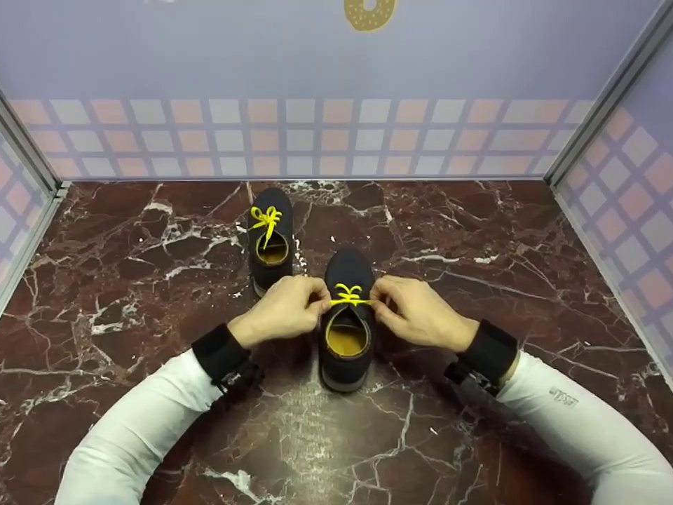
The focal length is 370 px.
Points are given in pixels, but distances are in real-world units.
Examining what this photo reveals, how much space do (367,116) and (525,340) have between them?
1.734 feet

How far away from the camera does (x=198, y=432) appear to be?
0.513 meters

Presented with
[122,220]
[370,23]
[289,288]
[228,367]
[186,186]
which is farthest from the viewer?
[186,186]

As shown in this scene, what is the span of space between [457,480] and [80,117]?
0.926 meters

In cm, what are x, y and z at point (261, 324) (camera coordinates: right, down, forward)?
(-9.8, 9.3, 47.0)

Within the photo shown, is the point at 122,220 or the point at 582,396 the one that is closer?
the point at 582,396

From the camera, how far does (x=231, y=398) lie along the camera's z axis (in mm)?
545

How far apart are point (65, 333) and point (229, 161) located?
1.588 feet

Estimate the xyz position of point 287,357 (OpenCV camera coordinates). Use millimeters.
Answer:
(-81, 170, 591)

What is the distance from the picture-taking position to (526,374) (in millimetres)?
476

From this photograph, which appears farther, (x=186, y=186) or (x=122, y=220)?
(x=186, y=186)

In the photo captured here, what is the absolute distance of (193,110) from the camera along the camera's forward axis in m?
0.738

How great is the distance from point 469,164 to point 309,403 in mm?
677

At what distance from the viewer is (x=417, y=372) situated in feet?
1.980

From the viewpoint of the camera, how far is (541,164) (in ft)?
3.075

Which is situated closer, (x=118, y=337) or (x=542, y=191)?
(x=118, y=337)

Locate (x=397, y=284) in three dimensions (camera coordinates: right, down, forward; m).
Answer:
(0.090, 0.048, 0.555)

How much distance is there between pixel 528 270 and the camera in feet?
2.475

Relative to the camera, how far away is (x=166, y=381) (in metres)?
0.422

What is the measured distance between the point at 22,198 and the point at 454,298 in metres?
0.916

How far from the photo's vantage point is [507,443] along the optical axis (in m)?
0.551

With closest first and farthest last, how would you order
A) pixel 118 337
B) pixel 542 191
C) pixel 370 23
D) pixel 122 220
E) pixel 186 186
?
pixel 118 337 → pixel 370 23 → pixel 122 220 → pixel 186 186 → pixel 542 191

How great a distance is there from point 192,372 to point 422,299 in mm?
323
